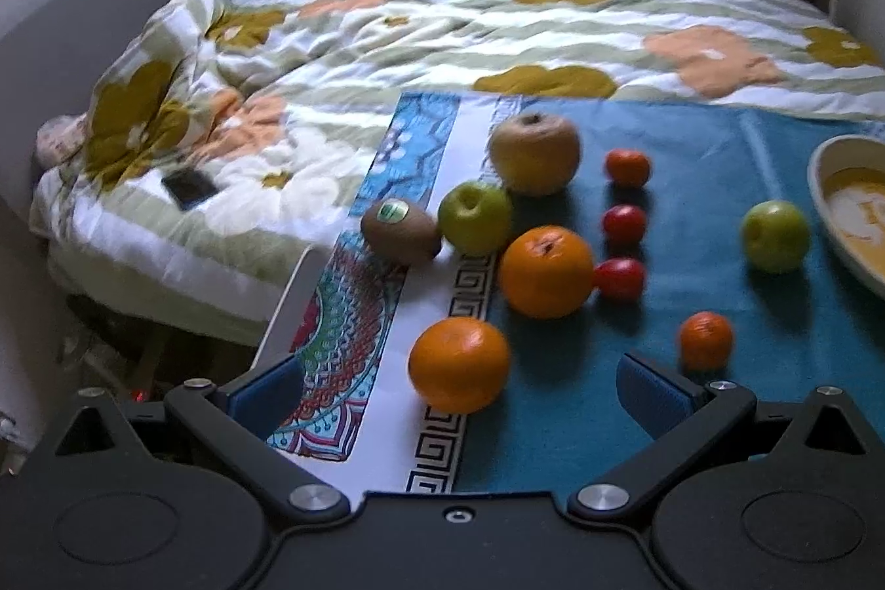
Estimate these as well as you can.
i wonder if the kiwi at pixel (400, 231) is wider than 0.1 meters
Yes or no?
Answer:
no
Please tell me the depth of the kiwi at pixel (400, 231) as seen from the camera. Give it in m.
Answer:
0.34 meters
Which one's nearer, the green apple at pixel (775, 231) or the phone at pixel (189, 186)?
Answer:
the green apple
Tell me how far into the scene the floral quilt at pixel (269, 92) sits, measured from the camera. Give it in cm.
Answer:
98 centimeters
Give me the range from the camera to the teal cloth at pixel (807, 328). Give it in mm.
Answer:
272 millimeters
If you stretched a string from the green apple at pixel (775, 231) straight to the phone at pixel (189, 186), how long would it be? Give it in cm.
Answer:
88 centimeters
